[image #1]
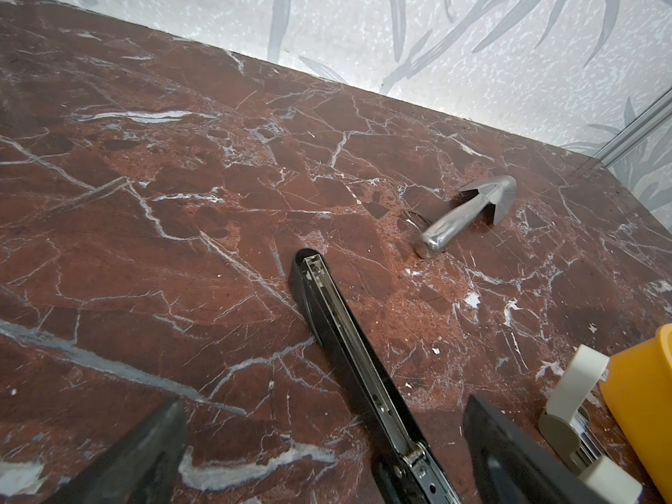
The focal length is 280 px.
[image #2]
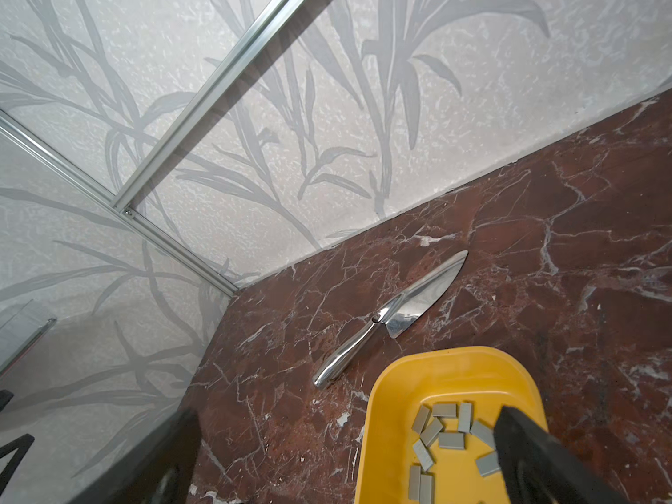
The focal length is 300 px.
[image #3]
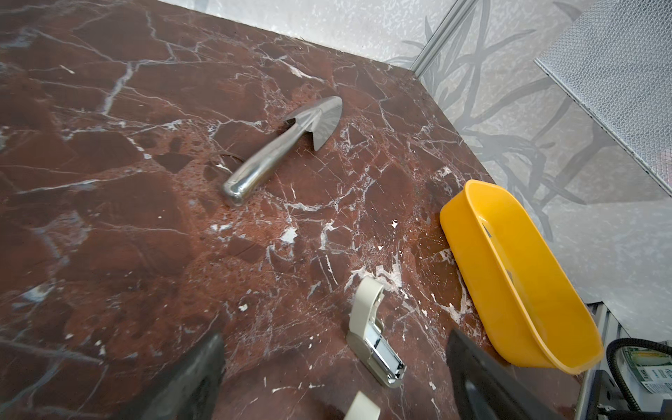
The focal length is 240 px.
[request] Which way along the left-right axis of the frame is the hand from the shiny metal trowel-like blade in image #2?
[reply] Left.
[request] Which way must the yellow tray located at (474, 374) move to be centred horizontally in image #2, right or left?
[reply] Left.
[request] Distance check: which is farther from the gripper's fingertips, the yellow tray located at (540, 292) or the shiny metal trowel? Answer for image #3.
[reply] The yellow tray.
